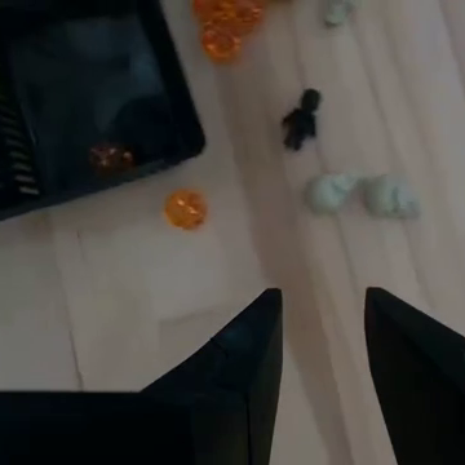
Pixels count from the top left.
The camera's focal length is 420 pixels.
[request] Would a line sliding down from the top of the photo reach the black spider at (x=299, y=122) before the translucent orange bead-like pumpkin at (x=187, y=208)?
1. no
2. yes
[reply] 2
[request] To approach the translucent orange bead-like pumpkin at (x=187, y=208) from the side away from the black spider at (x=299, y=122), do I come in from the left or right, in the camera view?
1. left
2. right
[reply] 1
